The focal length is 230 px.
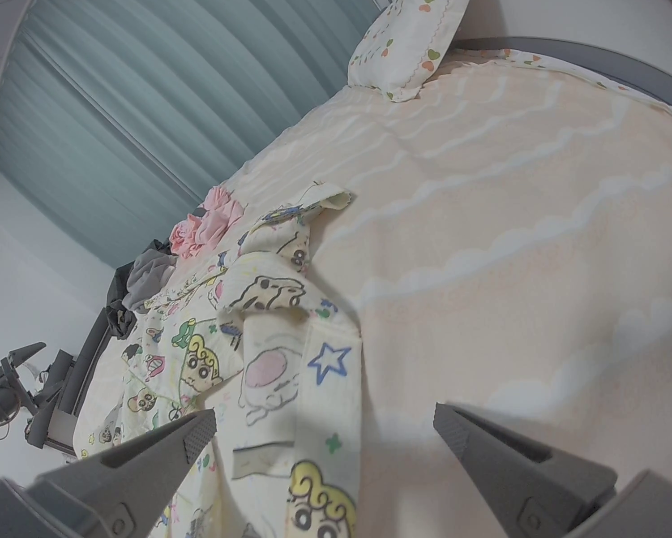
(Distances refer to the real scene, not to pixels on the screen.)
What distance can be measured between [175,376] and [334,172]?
31.8cm

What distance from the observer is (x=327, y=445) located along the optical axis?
0.269 feet

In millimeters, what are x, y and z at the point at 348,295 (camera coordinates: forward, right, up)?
(146, 8, -17)

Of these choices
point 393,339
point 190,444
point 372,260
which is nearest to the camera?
point 190,444

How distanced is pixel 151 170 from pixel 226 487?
2.015m

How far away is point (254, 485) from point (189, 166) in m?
1.861

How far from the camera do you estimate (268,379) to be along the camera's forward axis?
4.69 inches

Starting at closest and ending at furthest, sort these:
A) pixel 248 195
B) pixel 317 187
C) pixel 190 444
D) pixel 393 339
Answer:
pixel 190 444 → pixel 393 339 → pixel 317 187 → pixel 248 195

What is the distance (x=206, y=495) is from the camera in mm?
96

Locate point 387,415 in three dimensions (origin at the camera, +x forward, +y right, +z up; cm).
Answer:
(9.0, 2.4, -6.4)

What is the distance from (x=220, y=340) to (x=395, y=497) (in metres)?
0.161

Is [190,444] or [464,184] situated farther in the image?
[464,184]

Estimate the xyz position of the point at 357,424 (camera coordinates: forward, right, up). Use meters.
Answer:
(0.089, 0.010, -0.068)

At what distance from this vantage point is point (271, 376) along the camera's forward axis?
0.120 m

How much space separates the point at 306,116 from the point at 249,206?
2.426 ft

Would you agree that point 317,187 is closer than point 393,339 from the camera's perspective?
No

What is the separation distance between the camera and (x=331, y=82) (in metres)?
1.177

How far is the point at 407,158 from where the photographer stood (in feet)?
0.739

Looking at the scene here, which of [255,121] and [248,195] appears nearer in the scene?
[248,195]

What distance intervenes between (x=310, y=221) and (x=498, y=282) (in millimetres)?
171

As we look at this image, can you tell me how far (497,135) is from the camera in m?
0.179

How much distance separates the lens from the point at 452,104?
0.890 feet

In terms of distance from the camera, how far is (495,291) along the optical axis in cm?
9.8
